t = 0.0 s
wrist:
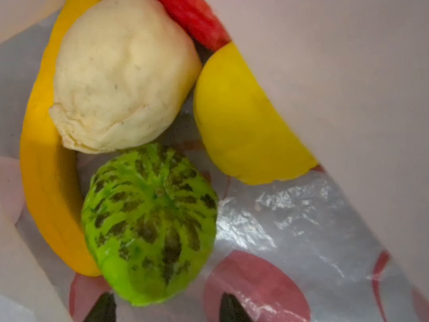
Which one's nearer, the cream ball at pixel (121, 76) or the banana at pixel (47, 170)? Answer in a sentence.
Between the banana at pixel (47, 170) and the cream ball at pixel (121, 76), the nearer to the camera turns out to be the cream ball.
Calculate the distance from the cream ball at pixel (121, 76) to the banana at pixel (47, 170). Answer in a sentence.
The distance from the cream ball at pixel (121, 76) to the banana at pixel (47, 170) is 7.8 cm.
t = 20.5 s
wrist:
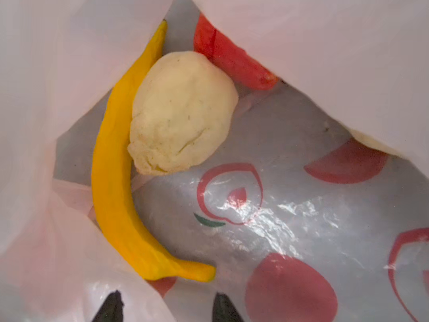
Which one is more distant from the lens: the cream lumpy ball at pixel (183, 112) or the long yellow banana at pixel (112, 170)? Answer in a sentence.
Comparing the long yellow banana at pixel (112, 170) and the cream lumpy ball at pixel (183, 112), the more distant object is the long yellow banana.
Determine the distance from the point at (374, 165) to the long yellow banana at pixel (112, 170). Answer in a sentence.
A string stretched from the point at (374, 165) to the long yellow banana at pixel (112, 170) would measure 18.7 cm.
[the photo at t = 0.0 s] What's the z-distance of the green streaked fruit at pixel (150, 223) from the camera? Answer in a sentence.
From the lens, the green streaked fruit at pixel (150, 223) is about 11.0 cm away.
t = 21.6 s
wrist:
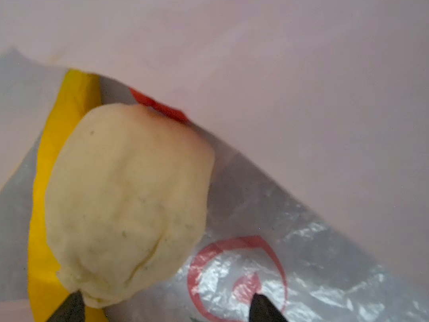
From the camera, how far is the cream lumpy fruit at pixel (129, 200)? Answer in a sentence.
Looking through the camera, the cream lumpy fruit at pixel (129, 200) is about 8.8 cm away.
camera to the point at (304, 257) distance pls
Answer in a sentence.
From where the picture was taken, the point at (304, 257) is about 13.9 cm away.
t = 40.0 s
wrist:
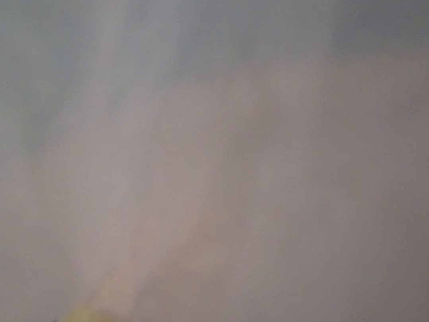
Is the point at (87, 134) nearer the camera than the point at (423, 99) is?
No.
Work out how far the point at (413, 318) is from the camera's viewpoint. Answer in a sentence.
Measured from the camera, the point at (413, 318) is 10.0 cm away.
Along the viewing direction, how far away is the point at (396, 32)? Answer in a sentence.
In camera coordinates, the point at (396, 32) has a depth of 11.2 cm.
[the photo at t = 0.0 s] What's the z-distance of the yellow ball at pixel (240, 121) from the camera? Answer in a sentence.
Relative to the camera, the yellow ball at pixel (240, 121) sits at a depth of 11.3 cm.
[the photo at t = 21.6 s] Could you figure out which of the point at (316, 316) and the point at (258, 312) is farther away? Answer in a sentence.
Comparing the point at (258, 312) and the point at (316, 316), the more distant object is the point at (316, 316).
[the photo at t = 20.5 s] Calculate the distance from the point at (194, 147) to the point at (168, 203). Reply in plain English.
Straight-line distance, the point at (194, 147) to the point at (168, 203): 7.0 cm.
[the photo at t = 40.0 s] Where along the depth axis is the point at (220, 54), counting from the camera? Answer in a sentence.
The point at (220, 54) lies at roughly 12.5 cm from the camera.
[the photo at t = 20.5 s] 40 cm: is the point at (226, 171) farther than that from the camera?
No.
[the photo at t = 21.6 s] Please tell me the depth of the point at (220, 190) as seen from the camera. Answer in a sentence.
The point at (220, 190) lies at roughly 14.3 cm from the camera.
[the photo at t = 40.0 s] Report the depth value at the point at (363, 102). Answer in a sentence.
The depth of the point at (363, 102) is 11.2 cm.
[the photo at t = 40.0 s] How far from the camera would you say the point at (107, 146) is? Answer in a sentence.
Judging by eye, the point at (107, 146) is 13.2 cm from the camera.
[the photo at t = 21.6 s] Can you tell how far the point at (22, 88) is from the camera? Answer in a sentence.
The z-distance from the camera to the point at (22, 88) is 15.4 cm.
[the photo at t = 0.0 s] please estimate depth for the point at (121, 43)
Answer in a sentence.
Judging by eye, the point at (121, 43) is 10.7 cm from the camera.
